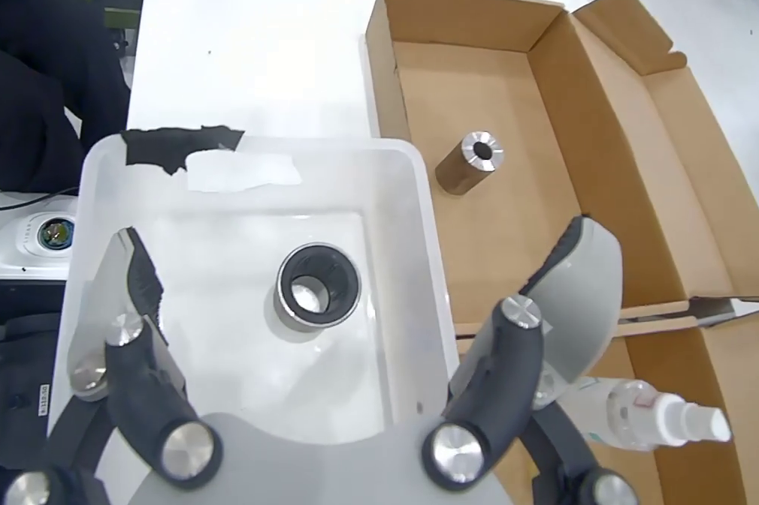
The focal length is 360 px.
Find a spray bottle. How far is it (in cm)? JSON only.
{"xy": [623, 413], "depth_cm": 18.5}
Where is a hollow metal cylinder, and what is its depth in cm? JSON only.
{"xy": [476, 157], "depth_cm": 29.1}
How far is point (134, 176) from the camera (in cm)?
23.0
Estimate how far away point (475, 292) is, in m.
0.301
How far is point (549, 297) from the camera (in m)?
0.087
